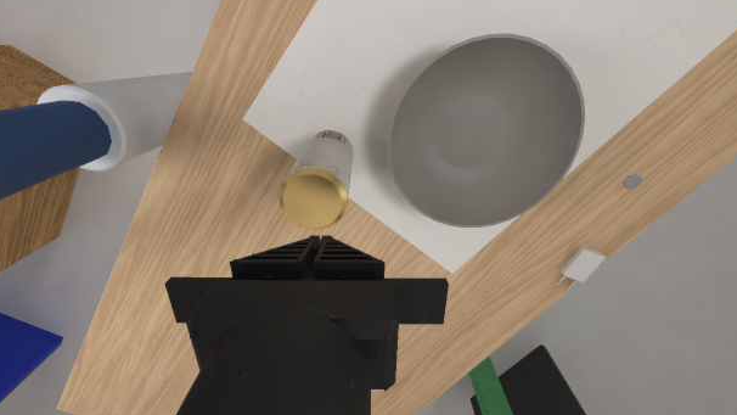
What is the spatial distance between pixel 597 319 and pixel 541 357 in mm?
355

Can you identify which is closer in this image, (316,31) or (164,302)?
(316,31)

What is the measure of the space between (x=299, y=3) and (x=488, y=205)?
11.13 inches

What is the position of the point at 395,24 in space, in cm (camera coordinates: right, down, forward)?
(2.6, -17.6, 30.7)

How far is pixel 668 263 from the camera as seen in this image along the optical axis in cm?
154.5

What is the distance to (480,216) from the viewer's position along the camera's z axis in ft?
1.163

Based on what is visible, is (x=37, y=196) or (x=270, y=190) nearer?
(x=270, y=190)

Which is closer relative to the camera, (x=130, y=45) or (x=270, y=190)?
(x=270, y=190)

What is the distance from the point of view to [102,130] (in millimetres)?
321

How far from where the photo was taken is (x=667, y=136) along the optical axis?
358 mm

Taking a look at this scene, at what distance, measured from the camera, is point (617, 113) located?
346 millimetres

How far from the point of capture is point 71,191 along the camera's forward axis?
1.341 meters

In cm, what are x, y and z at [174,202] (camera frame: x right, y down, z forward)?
(-24.1, -0.6, 38.9)

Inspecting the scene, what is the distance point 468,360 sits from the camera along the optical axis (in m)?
0.515

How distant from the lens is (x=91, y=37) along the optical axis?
1104 mm

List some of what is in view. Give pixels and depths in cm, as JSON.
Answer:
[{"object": "plug", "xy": [581, 265], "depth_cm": 41.6}, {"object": "coin", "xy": [633, 181], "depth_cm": 37.9}, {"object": "bowl", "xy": [485, 130], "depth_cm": 34.9}, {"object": "can", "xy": [319, 181], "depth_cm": 23.4}]

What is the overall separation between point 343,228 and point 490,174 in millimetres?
189

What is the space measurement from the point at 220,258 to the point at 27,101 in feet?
3.494
